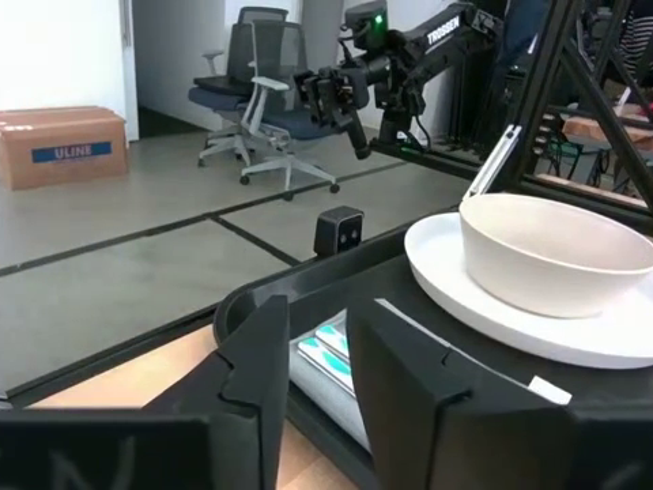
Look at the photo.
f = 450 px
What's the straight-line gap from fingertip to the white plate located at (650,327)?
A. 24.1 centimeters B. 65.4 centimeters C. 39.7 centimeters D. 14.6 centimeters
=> C
